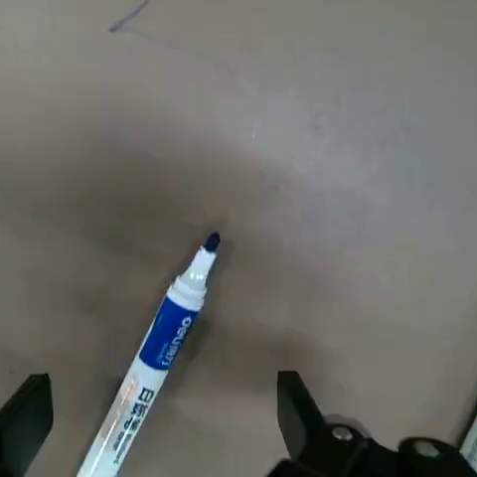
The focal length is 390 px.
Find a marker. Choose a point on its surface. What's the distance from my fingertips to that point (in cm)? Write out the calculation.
Where the fingertips would meet: pixel (168, 375), depth ~ 15.6 cm
Marker: pixel (175, 317), depth ~ 14.9 cm
Ahead = object depth - fingertip depth = 14.9 - 15.6 = -0.7 cm
Right of the fingertips ~ 0.3 cm
Down from the fingertips ~ -2.5 cm
Total distance = sqrt(ahead**2 + right**2 + down**2) = sqrt((-0.7)**2 + 0.3**2 + (-2.5)**2) = 2.6 cm
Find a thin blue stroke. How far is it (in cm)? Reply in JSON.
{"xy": [118, 25], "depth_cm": 14.4}
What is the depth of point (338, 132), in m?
0.142
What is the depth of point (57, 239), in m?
0.160
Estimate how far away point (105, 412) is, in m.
0.171
